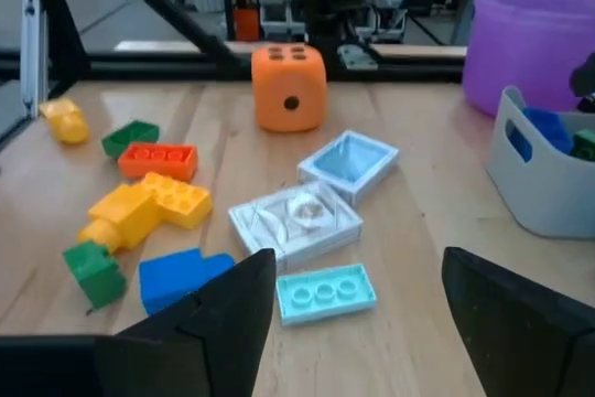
**A helper must lay a rope straight from the camera to one object. Which requires the longest rope, the blue brick seen at (x=327, y=292) or the orange die seen at (x=289, y=77)?**
The orange die

**In 'the orange die seen at (x=289, y=77) is ___ the camera than the blue brick seen at (x=327, y=292)', which phrase, farther from or closer to, would make the sentence wrong?**
Closer to

